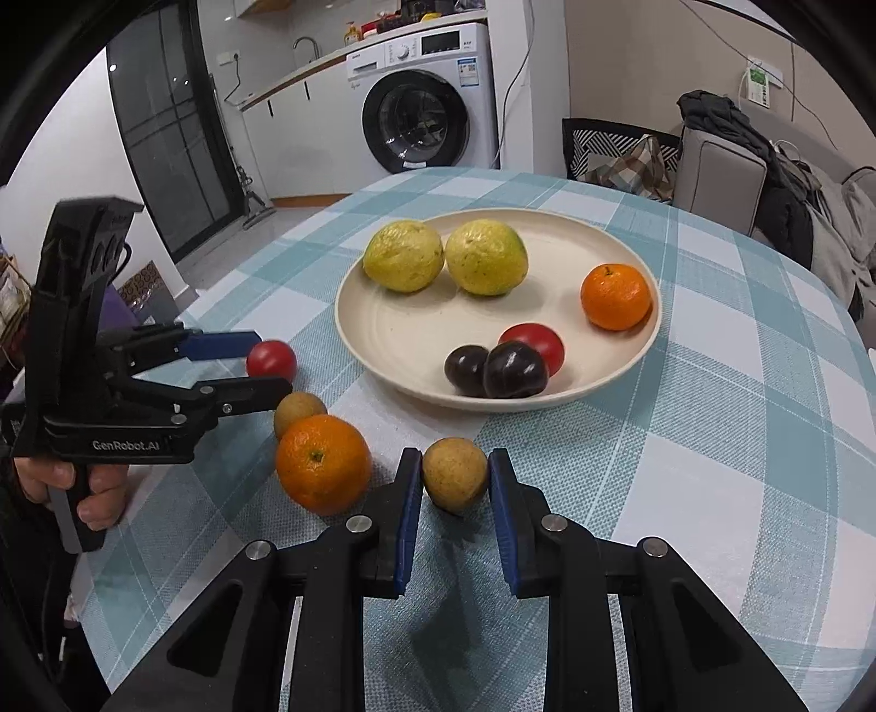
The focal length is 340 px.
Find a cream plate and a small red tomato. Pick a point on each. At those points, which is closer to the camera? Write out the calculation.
Cream plate: at (403, 337), depth ≈ 19.6 cm
Small red tomato: at (540, 337), depth ≈ 14.7 cm
Comparison: 14.7 < 19.6
Closer to the camera: small red tomato
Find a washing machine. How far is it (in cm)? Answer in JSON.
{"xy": [411, 107], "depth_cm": 102.6}
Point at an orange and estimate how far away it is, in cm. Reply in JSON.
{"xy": [323, 458], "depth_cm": 11.6}
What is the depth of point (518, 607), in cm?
10.2
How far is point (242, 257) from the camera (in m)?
1.45
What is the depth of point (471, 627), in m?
0.10
